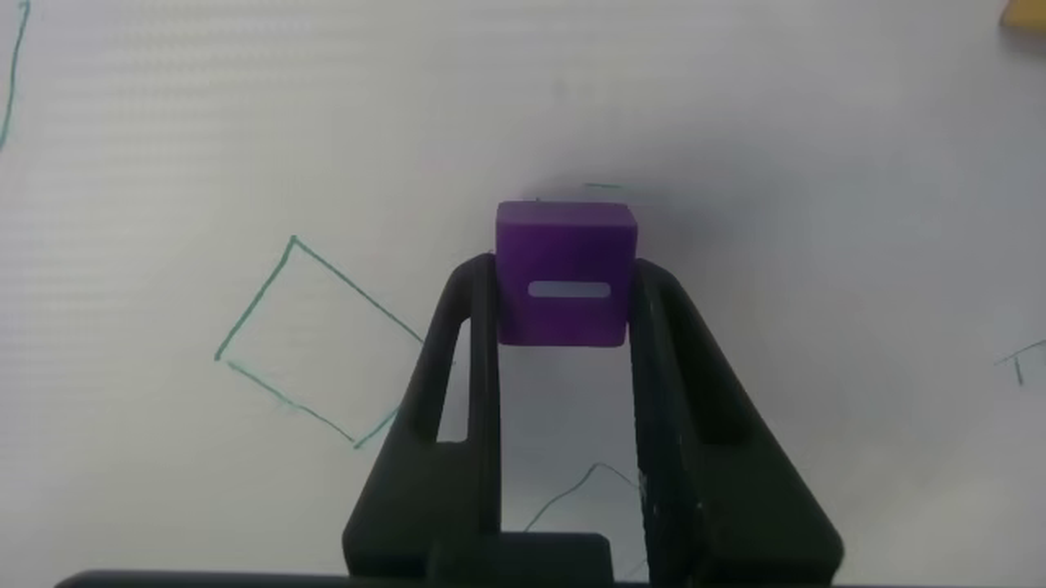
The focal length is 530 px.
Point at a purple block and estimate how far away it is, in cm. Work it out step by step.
Location: (564, 239)
Opposite edges: (563, 344), (567, 202)
Size in the image = √((567 − 563)² + (344 − 202)²) = 142 px
Physical size ≈ 3.2 cm
Distance = focal length × physical size / size in the image = 530 × 3.2 / 142 = 11.9 cm
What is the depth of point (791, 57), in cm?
11.3
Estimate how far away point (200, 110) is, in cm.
11.5
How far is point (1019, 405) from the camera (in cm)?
16.0
